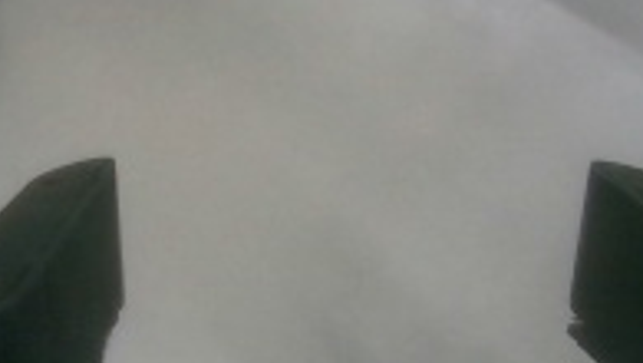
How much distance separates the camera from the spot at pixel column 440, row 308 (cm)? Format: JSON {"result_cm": 17.3}
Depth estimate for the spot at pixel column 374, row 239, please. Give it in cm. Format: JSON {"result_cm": 18.3}
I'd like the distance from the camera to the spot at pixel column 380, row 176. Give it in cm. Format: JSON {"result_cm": 19.3}
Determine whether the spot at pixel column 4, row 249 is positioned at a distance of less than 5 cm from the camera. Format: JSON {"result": false}
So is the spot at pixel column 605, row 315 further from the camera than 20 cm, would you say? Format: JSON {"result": false}
